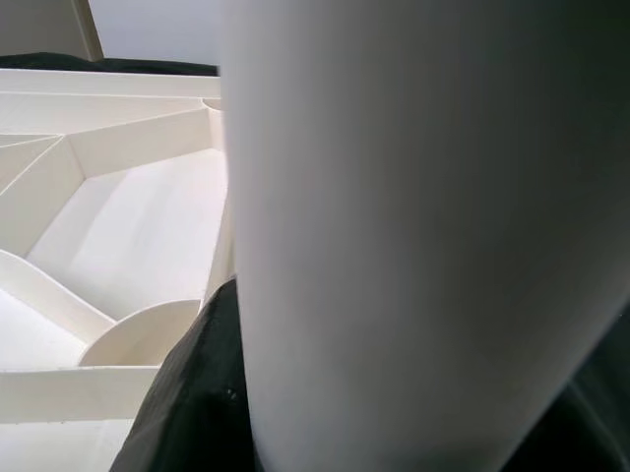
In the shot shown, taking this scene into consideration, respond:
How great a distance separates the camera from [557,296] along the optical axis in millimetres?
51

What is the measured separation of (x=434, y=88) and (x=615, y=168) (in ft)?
0.076

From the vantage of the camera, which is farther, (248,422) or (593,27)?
(248,422)

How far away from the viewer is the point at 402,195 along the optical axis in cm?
4.3

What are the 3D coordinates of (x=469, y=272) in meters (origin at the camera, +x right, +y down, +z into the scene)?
(0.019, 0.005, 0.047)

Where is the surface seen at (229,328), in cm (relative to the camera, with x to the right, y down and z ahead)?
(-1.4, 1.6, 6.5)

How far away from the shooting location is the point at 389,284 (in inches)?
1.89

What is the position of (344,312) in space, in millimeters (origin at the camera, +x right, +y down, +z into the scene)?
(4, 10, 51)

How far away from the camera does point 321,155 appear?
44mm

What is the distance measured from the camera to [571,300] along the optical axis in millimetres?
52

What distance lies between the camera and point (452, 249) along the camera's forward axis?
0.045 meters

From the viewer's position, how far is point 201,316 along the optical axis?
0.244ft

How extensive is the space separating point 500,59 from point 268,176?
0.028m

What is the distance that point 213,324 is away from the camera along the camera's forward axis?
6.5 cm

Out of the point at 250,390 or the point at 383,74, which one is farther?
the point at 250,390

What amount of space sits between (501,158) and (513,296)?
0.019 meters

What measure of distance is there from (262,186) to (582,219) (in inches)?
1.51

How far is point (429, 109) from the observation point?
0.038 meters
